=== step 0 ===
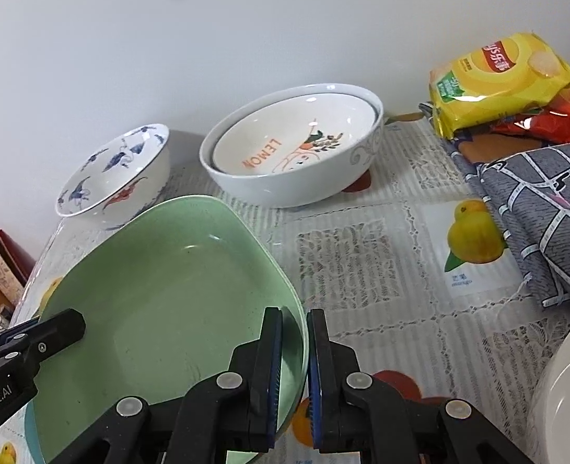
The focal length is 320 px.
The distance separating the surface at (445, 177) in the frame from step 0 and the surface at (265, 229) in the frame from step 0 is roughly 19.0 centimetres.
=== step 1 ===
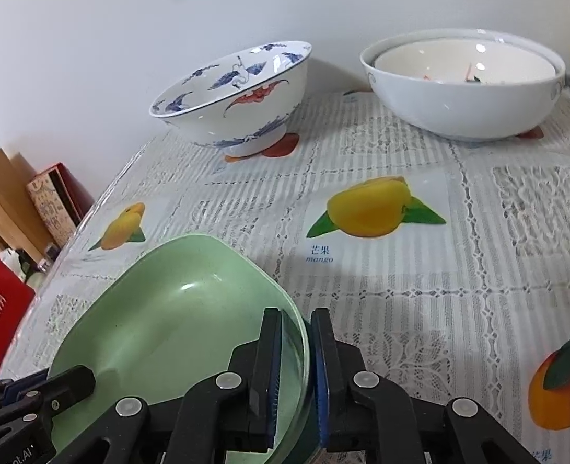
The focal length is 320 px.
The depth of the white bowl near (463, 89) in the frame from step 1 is 17.4 centimetres.
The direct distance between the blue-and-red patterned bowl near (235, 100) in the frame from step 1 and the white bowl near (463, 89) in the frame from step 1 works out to 17.1 centimetres.
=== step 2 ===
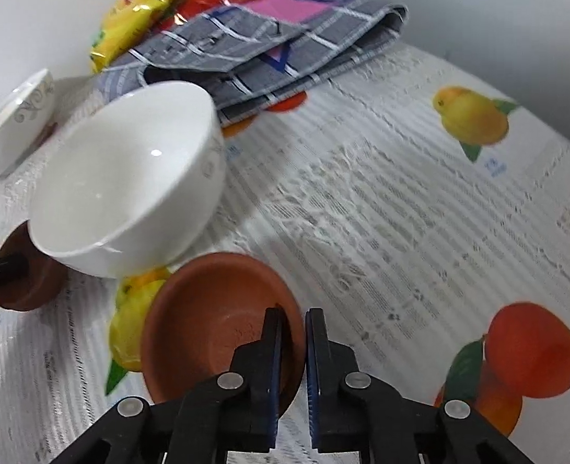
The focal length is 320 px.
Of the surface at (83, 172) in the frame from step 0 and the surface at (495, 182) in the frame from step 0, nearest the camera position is the surface at (495, 182) in the frame from step 0.
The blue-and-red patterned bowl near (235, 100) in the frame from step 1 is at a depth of 24.2 centimetres.
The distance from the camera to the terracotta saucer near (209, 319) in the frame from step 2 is 12.6 centimetres.
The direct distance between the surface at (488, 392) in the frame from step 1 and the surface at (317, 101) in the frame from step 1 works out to 35.5 centimetres.
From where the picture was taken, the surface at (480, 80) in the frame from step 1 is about 27.6 centimetres away.
